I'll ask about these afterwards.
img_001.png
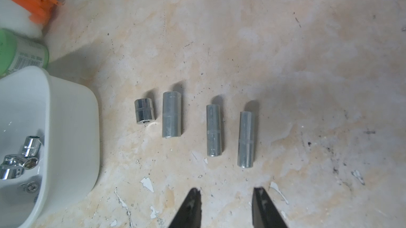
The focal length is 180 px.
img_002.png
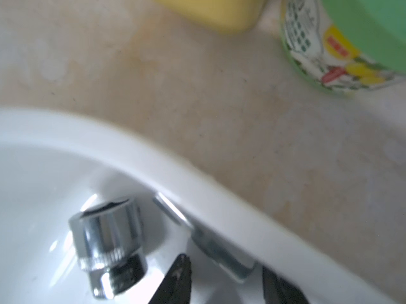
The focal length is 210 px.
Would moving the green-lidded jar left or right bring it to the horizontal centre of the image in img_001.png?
right
